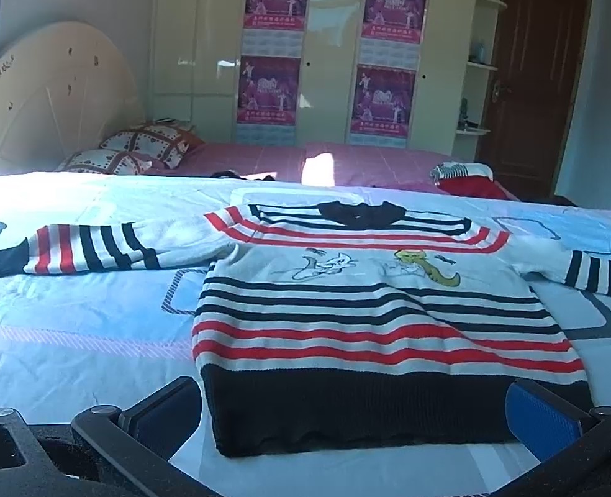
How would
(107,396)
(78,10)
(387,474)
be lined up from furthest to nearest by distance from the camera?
(78,10) → (107,396) → (387,474)

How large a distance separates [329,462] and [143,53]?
9.415ft

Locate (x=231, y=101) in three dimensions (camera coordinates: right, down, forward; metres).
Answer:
(-0.486, -0.945, 2.882)

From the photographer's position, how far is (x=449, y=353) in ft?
1.45

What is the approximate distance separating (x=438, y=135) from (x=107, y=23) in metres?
2.18

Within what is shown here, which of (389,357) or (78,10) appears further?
(78,10)

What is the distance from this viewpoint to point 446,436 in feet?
1.11

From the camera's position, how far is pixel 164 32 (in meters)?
2.67

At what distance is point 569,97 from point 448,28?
4.693ft

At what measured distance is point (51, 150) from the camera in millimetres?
1591

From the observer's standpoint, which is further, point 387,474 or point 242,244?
point 242,244

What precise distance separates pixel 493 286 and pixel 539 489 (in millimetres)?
562

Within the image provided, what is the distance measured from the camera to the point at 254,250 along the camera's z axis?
63.3cm

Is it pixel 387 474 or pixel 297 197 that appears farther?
pixel 297 197

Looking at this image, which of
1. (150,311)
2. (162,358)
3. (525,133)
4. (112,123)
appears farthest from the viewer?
(525,133)

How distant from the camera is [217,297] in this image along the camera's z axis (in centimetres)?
51.0

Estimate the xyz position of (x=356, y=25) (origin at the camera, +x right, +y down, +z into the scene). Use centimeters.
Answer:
(28.9, -141.1, 268.9)

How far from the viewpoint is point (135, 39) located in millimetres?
2421

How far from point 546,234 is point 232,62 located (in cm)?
248.2

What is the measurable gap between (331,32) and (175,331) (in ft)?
8.82

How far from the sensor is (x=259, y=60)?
2.78 metres

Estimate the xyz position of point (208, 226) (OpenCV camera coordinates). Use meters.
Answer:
(-0.150, -0.034, 0.707)

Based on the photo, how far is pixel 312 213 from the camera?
0.79m
